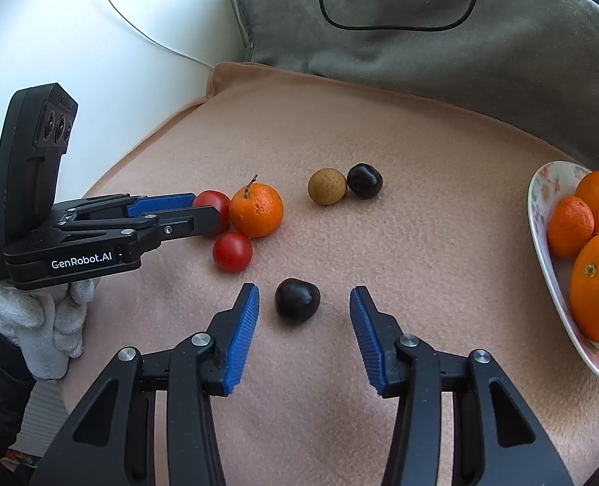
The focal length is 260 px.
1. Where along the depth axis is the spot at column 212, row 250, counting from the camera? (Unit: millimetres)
173 millimeters
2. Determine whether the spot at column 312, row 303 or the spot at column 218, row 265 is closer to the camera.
the spot at column 312, row 303
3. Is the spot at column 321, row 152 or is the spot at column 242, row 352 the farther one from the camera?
the spot at column 321, row 152
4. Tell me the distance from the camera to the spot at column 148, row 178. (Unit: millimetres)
248 millimeters
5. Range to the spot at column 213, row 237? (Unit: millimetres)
179 millimeters
